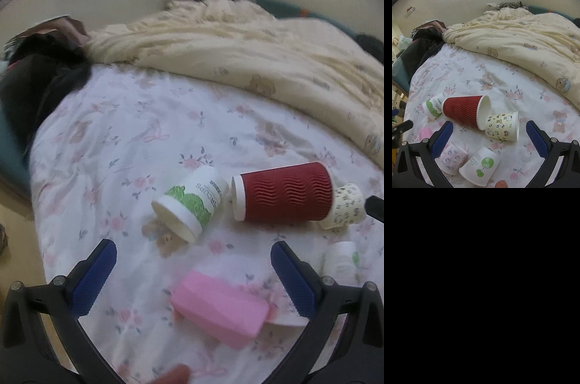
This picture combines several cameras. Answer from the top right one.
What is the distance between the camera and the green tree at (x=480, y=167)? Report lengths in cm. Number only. 12.5
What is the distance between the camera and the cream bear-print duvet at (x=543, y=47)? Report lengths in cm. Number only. 24.9
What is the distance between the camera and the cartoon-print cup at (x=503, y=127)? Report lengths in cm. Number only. 16.5
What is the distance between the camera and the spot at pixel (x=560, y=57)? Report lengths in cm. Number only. 21.2
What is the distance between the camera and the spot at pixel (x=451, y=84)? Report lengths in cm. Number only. 34.5
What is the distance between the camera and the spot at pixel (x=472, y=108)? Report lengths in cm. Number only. 18.2
